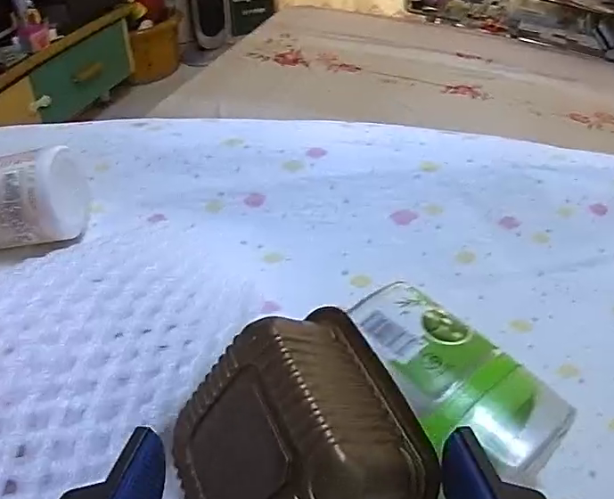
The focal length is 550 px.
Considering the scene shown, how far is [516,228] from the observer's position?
243mm

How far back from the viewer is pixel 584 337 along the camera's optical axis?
20.4 centimetres

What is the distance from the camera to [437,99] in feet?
5.138

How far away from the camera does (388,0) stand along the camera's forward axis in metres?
2.518

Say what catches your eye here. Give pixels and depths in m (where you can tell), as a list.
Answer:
- brown plastic tub (301, 468): 0.112 m
- green-labelled clear bottle (462, 379)

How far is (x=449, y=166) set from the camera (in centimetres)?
26.6

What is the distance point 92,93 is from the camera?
183.5 cm

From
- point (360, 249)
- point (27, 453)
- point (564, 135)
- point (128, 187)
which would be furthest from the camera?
point (564, 135)

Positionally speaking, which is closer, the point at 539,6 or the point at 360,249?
the point at 360,249

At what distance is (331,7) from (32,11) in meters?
1.418

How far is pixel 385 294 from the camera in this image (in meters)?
0.169

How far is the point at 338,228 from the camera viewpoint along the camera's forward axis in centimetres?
25.1

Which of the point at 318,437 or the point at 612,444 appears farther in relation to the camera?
the point at 612,444

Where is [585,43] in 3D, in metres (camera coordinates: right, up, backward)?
(1.138, 0.873, -1.935)

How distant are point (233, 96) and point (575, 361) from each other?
1529mm

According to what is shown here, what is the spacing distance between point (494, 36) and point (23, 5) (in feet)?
5.893

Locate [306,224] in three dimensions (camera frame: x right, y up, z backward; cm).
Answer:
(0.0, 1.2, -25.3)

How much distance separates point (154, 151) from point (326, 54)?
170.2cm
